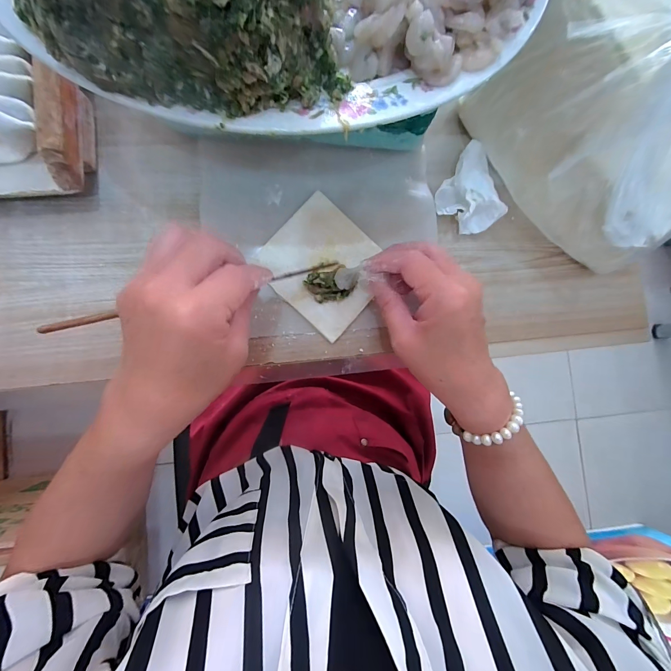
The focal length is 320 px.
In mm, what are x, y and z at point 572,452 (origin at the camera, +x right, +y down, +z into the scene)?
(820, 403, 1102)

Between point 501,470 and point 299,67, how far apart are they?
30.8 centimetres

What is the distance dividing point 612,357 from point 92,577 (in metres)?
1.44

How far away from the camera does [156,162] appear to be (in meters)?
0.28

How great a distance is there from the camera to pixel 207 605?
18.8 cm

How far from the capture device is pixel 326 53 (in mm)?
181

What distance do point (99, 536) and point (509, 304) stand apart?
1.247 ft

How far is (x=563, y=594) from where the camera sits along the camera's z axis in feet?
0.73

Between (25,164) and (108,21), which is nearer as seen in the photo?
(108,21)

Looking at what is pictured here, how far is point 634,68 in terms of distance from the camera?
0.19 meters

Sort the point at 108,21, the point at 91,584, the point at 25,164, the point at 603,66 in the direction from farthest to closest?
the point at 25,164 > the point at 91,584 > the point at 603,66 > the point at 108,21

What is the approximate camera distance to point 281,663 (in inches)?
6.33

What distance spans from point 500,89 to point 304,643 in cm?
38.6

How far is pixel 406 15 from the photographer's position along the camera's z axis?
18.3 cm

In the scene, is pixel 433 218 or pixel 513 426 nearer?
pixel 513 426

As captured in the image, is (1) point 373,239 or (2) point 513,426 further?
(1) point 373,239

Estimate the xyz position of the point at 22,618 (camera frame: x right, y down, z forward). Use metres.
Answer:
(-0.187, 0.169, 0.190)

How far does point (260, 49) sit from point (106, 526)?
0.32 metres

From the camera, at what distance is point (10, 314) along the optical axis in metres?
0.25

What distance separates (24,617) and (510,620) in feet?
0.95

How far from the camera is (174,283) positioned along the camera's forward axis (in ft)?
0.56

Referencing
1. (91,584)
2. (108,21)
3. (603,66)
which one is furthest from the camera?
(91,584)

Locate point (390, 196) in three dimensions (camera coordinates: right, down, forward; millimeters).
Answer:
(51, -128, 293)
